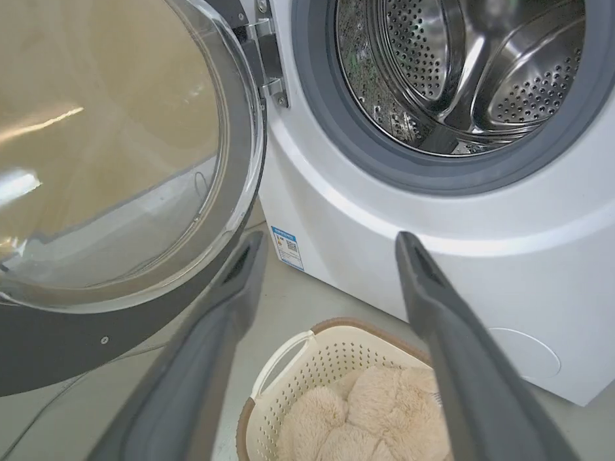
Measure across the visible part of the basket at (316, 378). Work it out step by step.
Physical size: about 22.6 cm
Edges: (237, 426), (389, 335)
Apparent size = sqrt((389 - 237)^2 + (426 - 335)^2) = 177 px
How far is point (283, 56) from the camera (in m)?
0.432
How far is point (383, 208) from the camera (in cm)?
48.1
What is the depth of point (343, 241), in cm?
56.4
